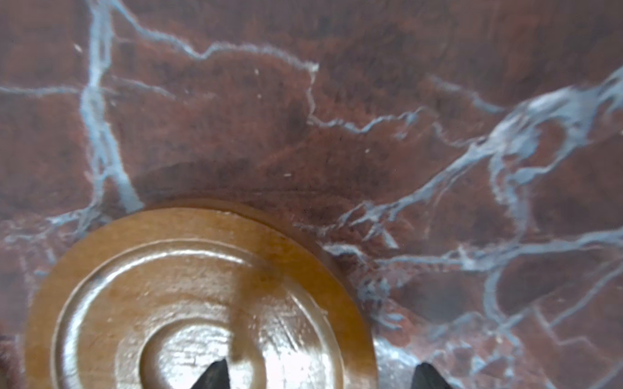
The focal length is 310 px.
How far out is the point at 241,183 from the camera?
0.095 metres

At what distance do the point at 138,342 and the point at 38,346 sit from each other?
0.099ft

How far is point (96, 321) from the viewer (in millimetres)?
94

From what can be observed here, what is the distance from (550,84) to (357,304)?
0.081m

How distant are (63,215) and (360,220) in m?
0.093

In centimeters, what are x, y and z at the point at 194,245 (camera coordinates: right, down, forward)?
(-3.3, 1.4, 8.8)

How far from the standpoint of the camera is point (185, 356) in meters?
0.098

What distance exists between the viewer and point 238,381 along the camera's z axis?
0.322ft

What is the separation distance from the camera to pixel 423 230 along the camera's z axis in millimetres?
96

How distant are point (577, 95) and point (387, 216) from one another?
6.3 cm

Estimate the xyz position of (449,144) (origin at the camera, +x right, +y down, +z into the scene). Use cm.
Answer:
(4.1, -1.4, 9.1)

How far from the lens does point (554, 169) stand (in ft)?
0.301

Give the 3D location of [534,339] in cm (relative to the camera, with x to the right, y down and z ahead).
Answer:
(7.6, 4.6, 10.3)

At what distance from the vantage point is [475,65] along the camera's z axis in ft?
0.284

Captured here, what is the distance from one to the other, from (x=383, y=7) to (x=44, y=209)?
0.380 feet

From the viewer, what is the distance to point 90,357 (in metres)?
0.097

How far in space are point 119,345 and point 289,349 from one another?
0.054m

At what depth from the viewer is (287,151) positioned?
0.303 ft
